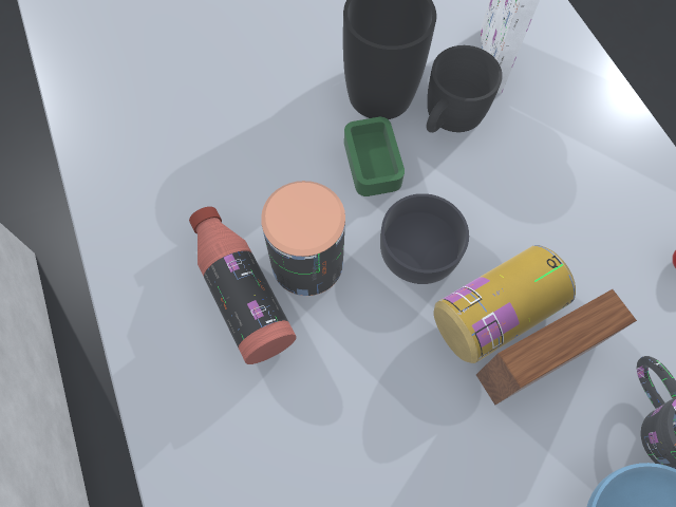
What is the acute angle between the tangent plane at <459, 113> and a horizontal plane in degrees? 88 degrees
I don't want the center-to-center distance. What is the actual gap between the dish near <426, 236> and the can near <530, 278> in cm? 2.3 cm
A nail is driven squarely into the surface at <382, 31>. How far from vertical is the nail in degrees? 87 degrees
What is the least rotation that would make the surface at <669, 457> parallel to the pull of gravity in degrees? 6 degrees
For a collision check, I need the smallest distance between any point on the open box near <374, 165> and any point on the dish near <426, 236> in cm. 2.7 cm
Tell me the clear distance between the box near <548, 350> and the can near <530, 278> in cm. 0.7 cm
